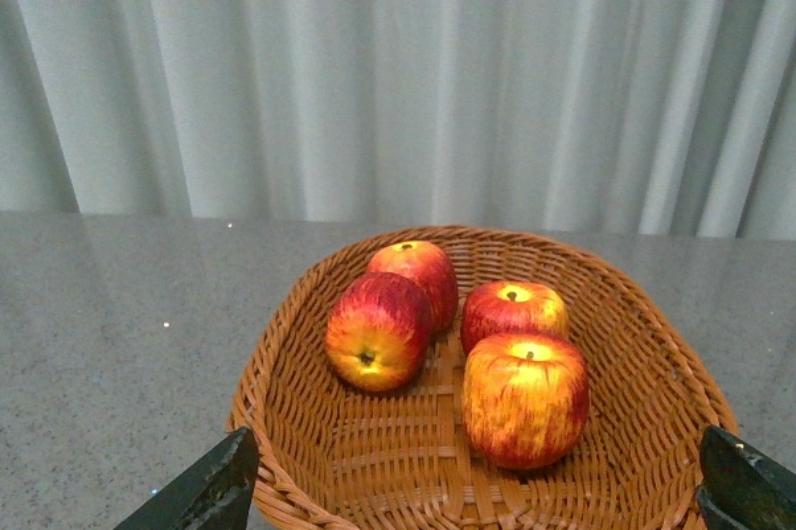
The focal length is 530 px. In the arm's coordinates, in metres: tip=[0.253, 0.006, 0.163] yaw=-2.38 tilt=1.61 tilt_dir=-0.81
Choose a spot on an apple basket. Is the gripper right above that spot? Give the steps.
Apple basket: pixel (372, 481)
Spot straight below the gripper: below the image
Offset right in the image ≈ -0.032 m
Offset up in the image ≈ 0.127 m
Image right, in the arm's axes = (cos(yaw), sin(yaw)) = (cos(-2.38), sin(-2.38)) = (-0.724, -0.690)
Image up, in the arm's axes = (-sin(yaw), cos(yaw)) = (0.690, -0.724)
Move = offset right · image right + offset up · image up = -0.032 · (-0.724, -0.690) + 0.127 · (0.690, -0.724) = (0.111, -0.070) m
Target = tip + move = (0.253, 0.006) + (0.111, -0.070) = (0.364, -0.064) m
Length of the move = √(0.111² + (-0.070)²) = 0.131 m
Lined up (within 0.02 m)? 0.131 ≥ 0.02, so no
